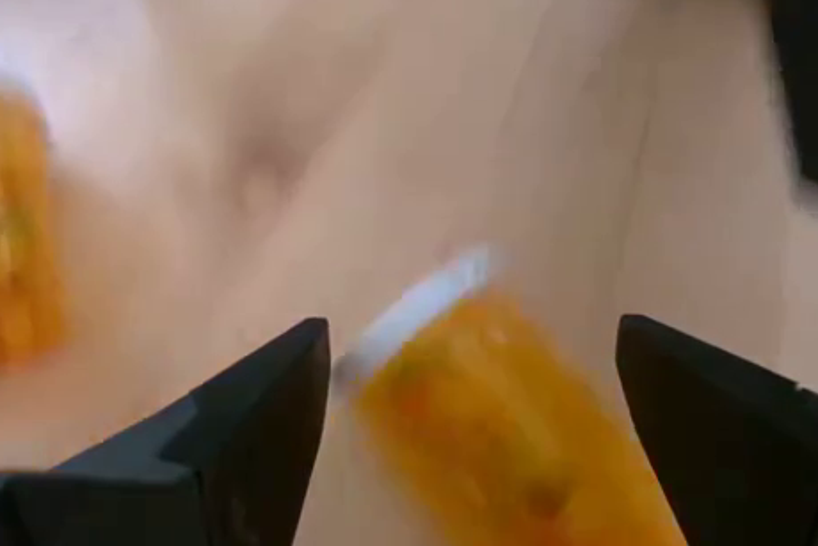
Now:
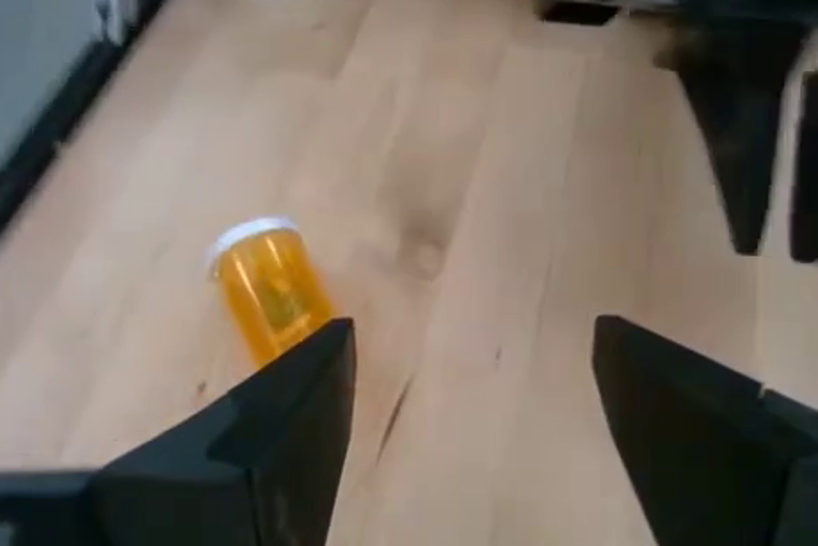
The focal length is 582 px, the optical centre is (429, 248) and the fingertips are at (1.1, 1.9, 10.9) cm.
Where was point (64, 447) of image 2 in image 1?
out of view
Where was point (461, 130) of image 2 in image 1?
[362, 28]
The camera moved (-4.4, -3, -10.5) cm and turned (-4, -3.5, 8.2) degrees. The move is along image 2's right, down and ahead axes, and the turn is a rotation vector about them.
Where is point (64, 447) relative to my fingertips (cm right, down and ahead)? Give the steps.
In image 1: out of view, so can't triangulate
Estimated depth ≈ 25.7 cm
Right of the camera ≈ -16.3 cm
Down from the camera ≈ 8.9 cm
From the fingertips = (right, down, depth) − fingertips = (-16.3, 8.9, 25.7) − (1.1, 1.9, 10.9) = (-17.4, 7.0, 14.8) cm
Would closing now pinch that exact spot? no
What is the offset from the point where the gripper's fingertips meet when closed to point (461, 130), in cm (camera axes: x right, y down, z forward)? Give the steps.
In image 1: (362, 28)
Lens distortion: small
Corrected for the turn = (362, 28) rotated by (4, 3.5, -8.2) degrees = (362, -8)
Disparity in y = -8 − 130 = -138 px
Pixels from centre = -8 − 248 = -256 px
Depth = (focal length × move down − pixels from centre × move ahead) ÷ disparity = (582 × (-3) − (-256) × (-10.5)) ÷ (-138) = (-1746 − 2688) ÷ (-138) = -4434 ÷ (-138) = 32.1 cm
Right of the camera = (x − centre x) × depth ÷ focal length = (461 − 429) × 32.1 ÷ 582 = 1.8 cm
Down from the camera = (y − centre y) × depth ÷ focal length = (130 − 248) × 32.1 ÷ 582 = -6.5 cm
From the fingertips = (right, down, depth) − fingertips = (1.8, -6.5, 32.1) − (1.1, 1.9, 10.9) = (0.7, -8.4, 21.2) cm
Would closing now pinch that exact spot? no
